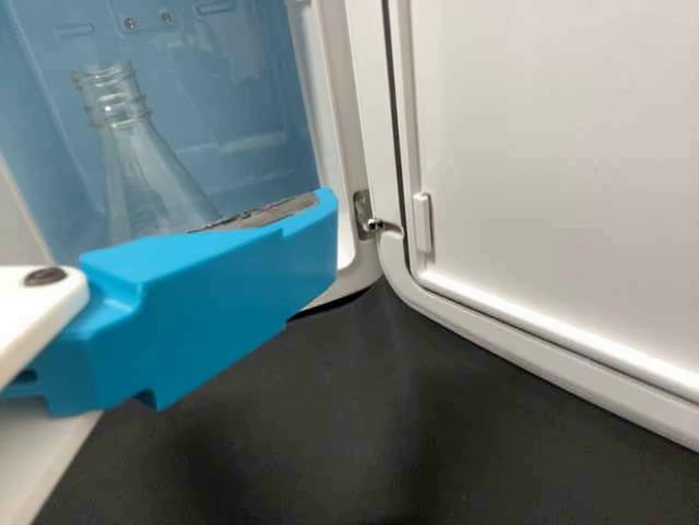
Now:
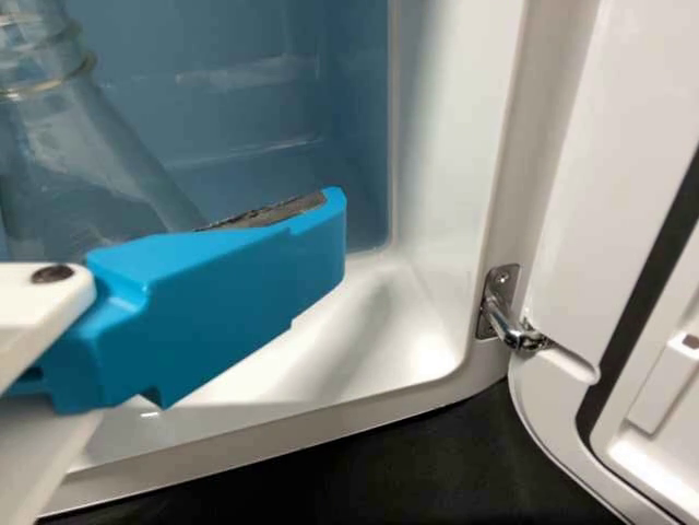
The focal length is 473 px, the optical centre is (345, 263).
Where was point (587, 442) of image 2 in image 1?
[411, 274]
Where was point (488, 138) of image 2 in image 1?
[333, 122]
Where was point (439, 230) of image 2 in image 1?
[336, 185]
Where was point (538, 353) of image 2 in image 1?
[383, 234]
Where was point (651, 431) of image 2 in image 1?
[428, 251]
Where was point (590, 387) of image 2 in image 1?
[403, 240]
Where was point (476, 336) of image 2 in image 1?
[360, 238]
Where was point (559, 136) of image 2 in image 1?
[357, 114]
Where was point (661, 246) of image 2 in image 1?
[396, 150]
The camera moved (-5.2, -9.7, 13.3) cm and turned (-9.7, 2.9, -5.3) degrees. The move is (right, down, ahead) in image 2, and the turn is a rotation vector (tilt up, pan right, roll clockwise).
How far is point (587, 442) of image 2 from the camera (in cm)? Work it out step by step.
Match in image 1: (411, 274)
Lens distortion: small
With the camera's turn undone = (411, 274) rotated by (9.7, -2.9, 5.3) degrees = (390, 199)
Disparity in y = 199 - 442 = -243 px
Pixels from centre = 199 - 263 = -64 px
Depth = (focal length * move down - pixels from centre * move ahead) / disparity = (473 * (-9.7) - (-64) * 13.3) / (-243) = (-4588.1 - (-851.2)) / (-243) = -3736.9 / (-243) = 15.4 cm
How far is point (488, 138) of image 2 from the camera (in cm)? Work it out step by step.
Match in image 1: (333, 122)
Lens distortion: small
With the camera's turn undone = (333, 122) rotated by (9.7, -2.9, 5.3) degrees = (325, 27)
Disparity in x = 325 - 488 = -163 px
Pixels from centre = 325 - 345 = -20 px
Depth = (focal length * move right - pixels from centre * move ahead) / disparity = (473 * (-5.2) - (-20) * 13.3) / (-163) = (-2459.6 - (-266)) / (-163) = -2193.6 / (-163) = 13.5 cm
